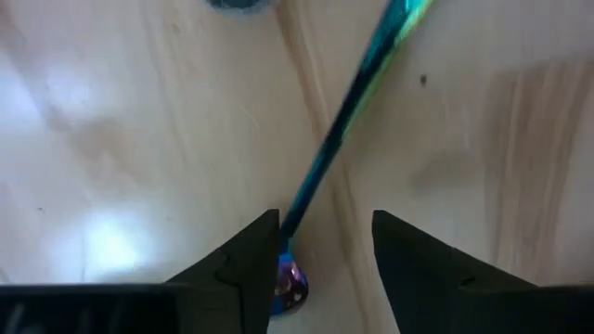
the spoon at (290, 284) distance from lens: 13.0cm
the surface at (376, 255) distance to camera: 10.0cm
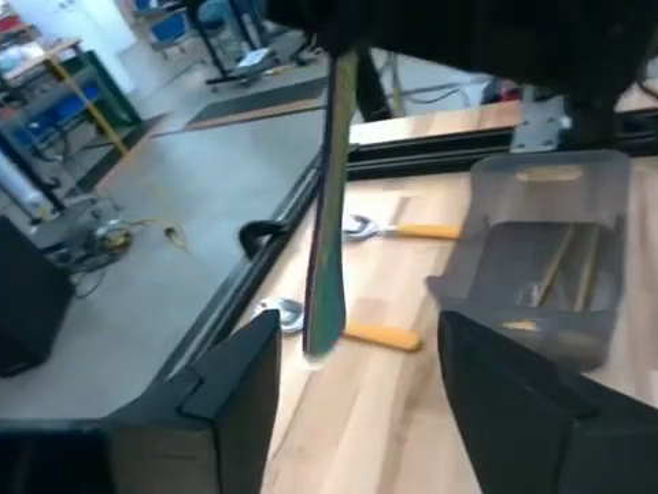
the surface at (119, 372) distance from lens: 188.2cm
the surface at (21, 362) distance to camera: 207.3cm
